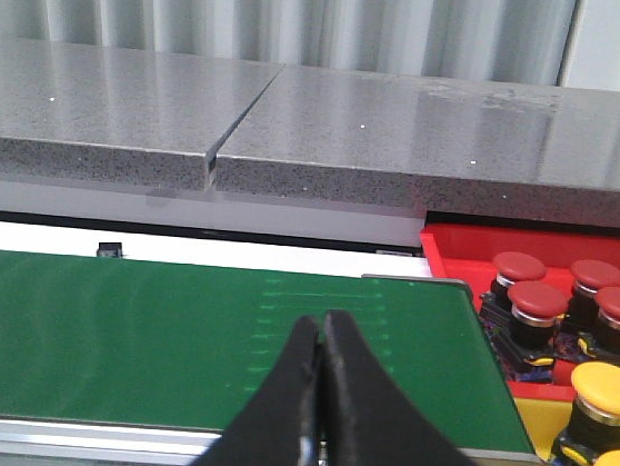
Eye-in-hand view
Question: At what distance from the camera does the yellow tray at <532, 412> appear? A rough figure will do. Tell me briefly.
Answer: Approximately 347 mm.

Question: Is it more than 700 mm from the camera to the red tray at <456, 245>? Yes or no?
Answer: no

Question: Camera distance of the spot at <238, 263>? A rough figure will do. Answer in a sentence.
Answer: I'd estimate 539 mm.

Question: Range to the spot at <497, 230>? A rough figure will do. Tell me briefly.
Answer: Roughly 552 mm.

